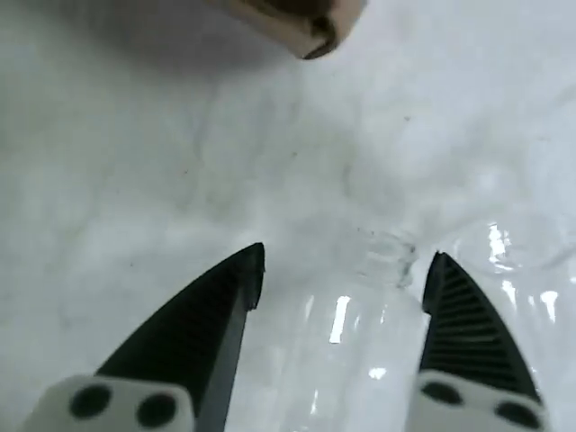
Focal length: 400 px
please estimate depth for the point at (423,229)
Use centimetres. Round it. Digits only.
14

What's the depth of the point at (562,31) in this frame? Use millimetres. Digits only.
131

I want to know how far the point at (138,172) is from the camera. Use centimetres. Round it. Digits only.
13

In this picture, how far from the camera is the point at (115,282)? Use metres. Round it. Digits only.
0.14

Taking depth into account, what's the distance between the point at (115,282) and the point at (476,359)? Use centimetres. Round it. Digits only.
11

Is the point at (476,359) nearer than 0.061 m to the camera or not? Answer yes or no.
no

